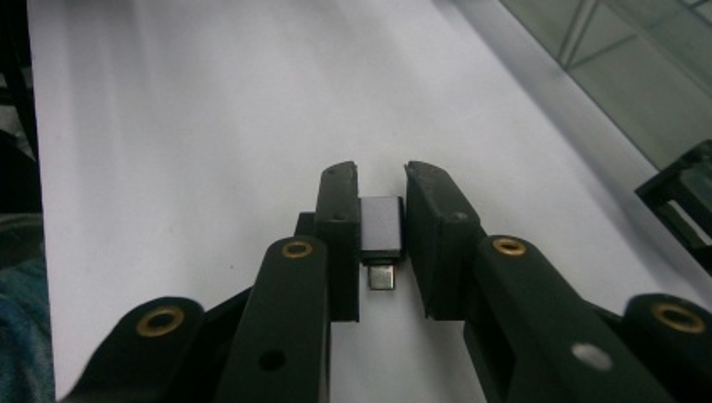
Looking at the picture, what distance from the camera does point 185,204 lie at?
0.130m

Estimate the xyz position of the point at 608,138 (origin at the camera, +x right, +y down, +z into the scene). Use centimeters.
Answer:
(7.5, -1.9, 10.8)

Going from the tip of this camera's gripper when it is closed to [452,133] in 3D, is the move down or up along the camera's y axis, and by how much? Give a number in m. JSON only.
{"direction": "up", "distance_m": 0.029}

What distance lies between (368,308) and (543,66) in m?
0.097

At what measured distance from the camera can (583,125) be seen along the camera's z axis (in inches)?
4.37

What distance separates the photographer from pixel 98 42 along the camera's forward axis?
6.81 inches

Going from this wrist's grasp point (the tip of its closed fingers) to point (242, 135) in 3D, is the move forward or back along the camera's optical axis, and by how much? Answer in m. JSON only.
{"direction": "forward", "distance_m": 0.023}

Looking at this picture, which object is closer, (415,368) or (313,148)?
(415,368)

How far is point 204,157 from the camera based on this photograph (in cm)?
13.6

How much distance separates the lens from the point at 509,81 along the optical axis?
0.121 metres

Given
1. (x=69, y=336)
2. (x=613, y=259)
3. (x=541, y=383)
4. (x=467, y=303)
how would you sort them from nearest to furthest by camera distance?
(x=541, y=383) → (x=467, y=303) → (x=613, y=259) → (x=69, y=336)

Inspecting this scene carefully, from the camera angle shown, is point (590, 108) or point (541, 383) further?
point (590, 108)

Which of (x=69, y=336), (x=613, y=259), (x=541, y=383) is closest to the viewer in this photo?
(x=541, y=383)

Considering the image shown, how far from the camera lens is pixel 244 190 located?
0.127 metres

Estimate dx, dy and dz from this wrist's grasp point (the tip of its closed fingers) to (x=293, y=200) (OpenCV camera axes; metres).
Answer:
(-0.030, -0.007, 0.009)

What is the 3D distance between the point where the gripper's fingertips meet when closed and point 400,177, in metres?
0.016

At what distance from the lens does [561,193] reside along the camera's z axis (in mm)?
105

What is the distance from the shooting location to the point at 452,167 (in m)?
0.115

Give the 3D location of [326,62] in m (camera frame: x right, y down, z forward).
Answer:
(-0.011, -0.053, 0.140)

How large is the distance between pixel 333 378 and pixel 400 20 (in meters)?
0.127

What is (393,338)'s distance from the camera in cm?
10.1

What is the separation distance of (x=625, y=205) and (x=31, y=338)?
0.873 feet

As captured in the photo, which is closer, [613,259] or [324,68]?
[613,259]

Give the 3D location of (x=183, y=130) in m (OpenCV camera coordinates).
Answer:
(-0.067, -0.028, 0.142)

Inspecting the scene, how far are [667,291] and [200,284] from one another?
132 millimetres

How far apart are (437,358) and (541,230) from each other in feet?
0.150

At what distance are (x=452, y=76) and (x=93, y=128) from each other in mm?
148
